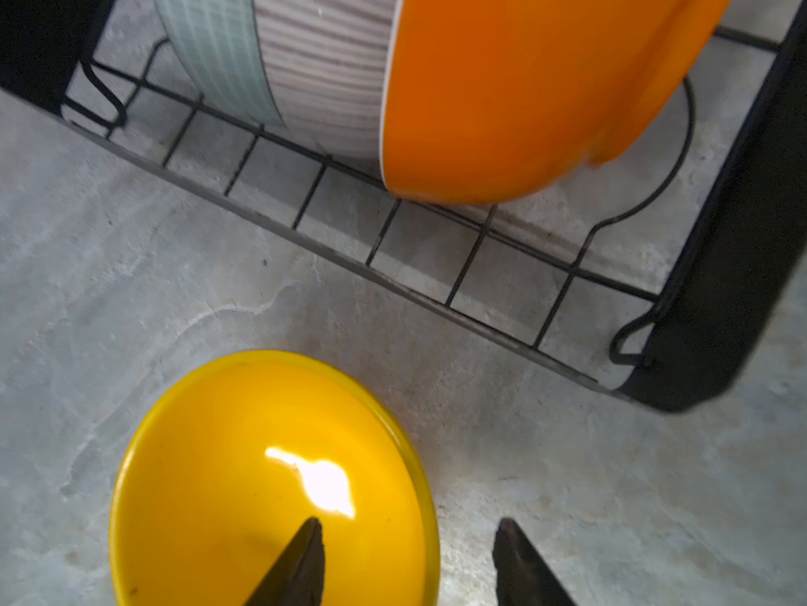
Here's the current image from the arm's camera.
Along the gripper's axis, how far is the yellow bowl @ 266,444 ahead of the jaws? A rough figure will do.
5 centimeters

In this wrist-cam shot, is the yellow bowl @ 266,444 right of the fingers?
No

